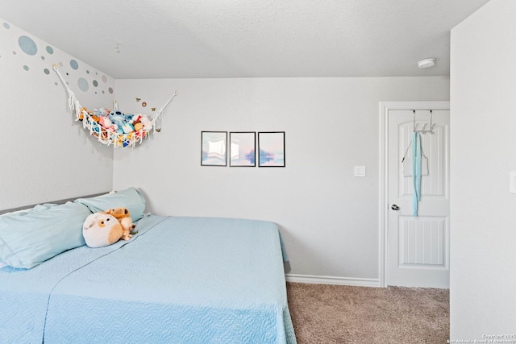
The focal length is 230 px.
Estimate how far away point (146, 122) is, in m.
2.564
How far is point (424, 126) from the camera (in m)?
2.564
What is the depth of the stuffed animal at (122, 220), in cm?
198.4
